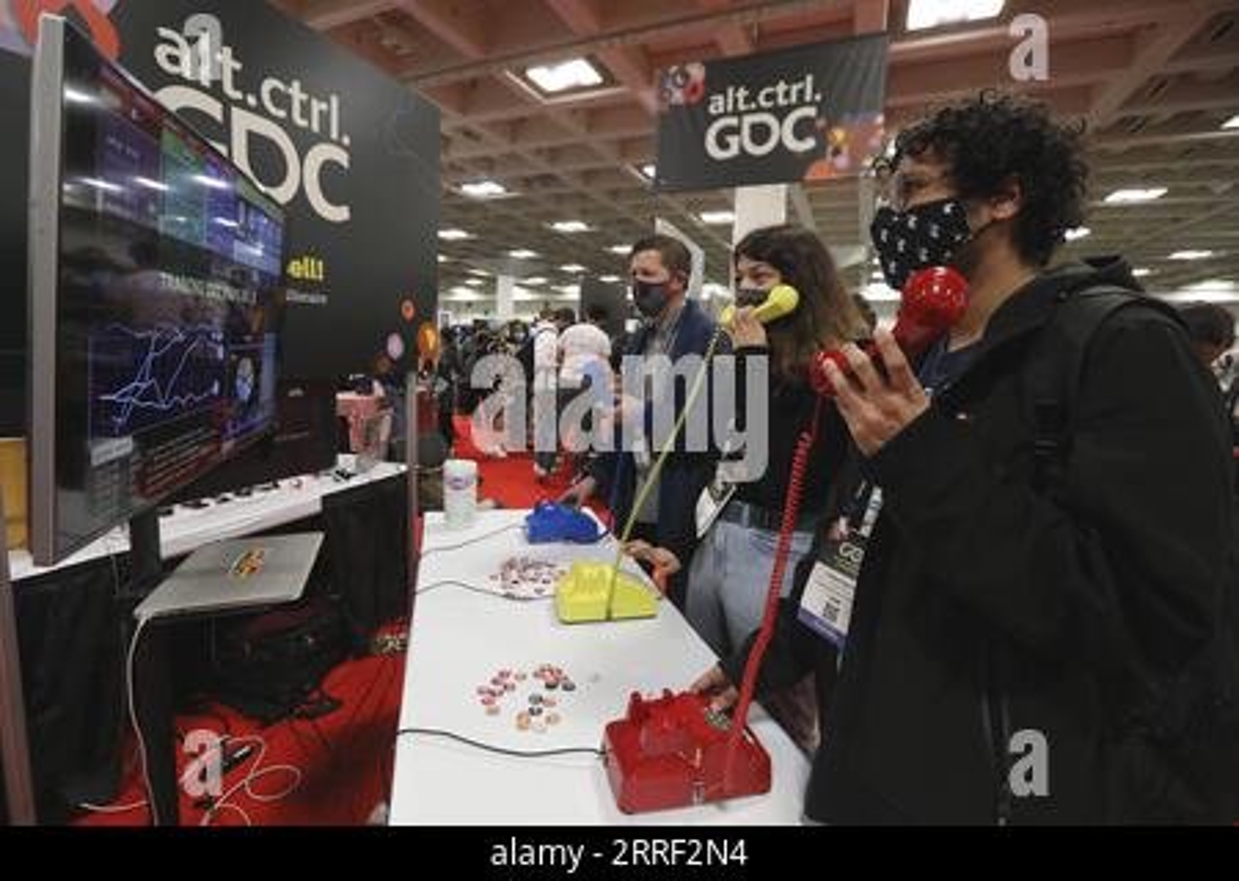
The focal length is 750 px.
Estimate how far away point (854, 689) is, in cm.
81.6
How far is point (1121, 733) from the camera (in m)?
0.701
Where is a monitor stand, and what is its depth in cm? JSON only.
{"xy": [152, 673], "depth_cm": 107.7}
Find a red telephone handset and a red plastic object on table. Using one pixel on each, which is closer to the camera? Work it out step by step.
Red telephone handset: pixel (912, 320), depth ≈ 77.2 cm
Red plastic object on table: pixel (681, 755), depth ≈ 89.0 cm
Depths: 77.2 < 89.0
Answer: red telephone handset
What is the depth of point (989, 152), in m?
0.892
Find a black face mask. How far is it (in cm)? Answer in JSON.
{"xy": [918, 238], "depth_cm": 91.6}
